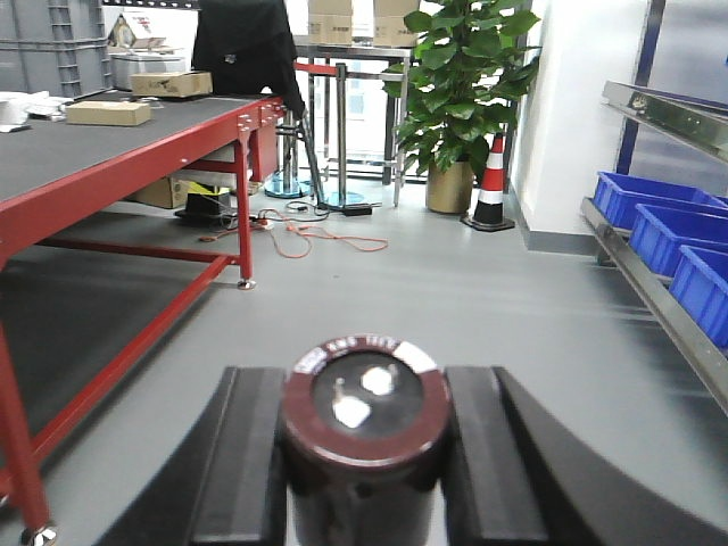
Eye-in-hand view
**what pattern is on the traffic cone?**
red and white bands

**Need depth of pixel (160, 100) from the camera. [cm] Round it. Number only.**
242

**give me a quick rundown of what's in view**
A gripper is holding a dark, rounded object close to the camera, over a grey floor. On the left is a long red-framed table with a dark top and some boxes on it, and on the right are blue bins on a metal rack. A large leafy plant stands near the windows at the back.

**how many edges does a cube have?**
12 edges

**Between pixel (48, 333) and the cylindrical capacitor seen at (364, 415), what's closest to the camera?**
cylindrical capacitor seen at (364, 415)

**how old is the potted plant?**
Can't tell the plant's age from a photo.

